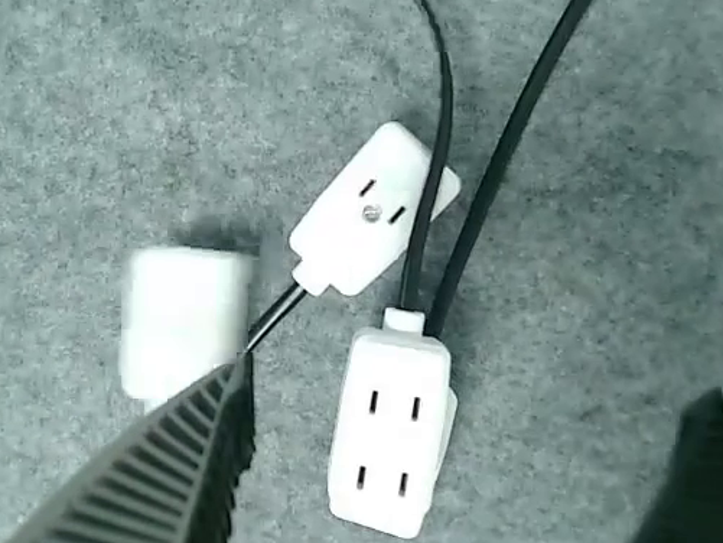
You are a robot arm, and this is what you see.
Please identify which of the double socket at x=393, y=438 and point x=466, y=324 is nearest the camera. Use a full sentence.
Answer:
Comparing the double socket at x=393, y=438 with point x=466, y=324, the nearer to the camera is the double socket at x=393, y=438.
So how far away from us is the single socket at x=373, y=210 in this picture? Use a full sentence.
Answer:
The depth of the single socket at x=373, y=210 is 19.4 centimetres.
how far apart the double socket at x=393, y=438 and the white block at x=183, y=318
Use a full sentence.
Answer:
The actual distance between the double socket at x=393, y=438 and the white block at x=183, y=318 is close to 7.3 centimetres.
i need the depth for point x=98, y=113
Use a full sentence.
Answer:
The distance from the camera to point x=98, y=113 comes out to 21.0 centimetres.
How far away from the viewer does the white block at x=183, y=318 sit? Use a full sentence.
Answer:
The image puts the white block at x=183, y=318 at a depth of 19.8 centimetres.
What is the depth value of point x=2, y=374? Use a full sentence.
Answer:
The estimated depth of point x=2, y=374 from the camera is 22.2 centimetres.
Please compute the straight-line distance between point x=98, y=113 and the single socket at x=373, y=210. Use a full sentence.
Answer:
distance from point x=98, y=113 to the single socket at x=373, y=210 is roughly 9.7 centimetres
